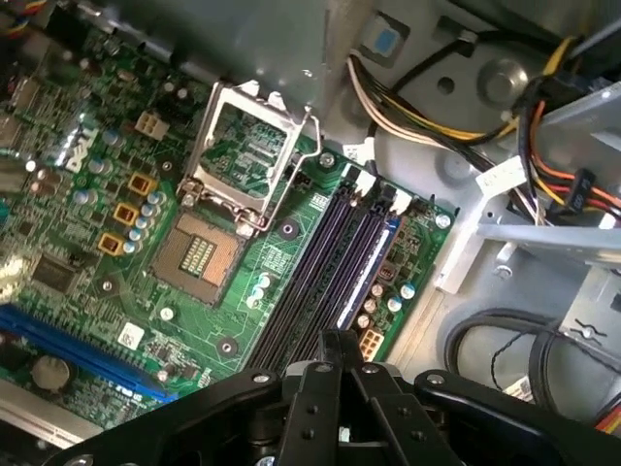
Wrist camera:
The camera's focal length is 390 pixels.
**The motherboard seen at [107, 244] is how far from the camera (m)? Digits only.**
0.206

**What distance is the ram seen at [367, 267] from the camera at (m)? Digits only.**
0.192

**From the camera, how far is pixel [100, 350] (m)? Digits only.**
0.213

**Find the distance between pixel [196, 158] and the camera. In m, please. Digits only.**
0.197

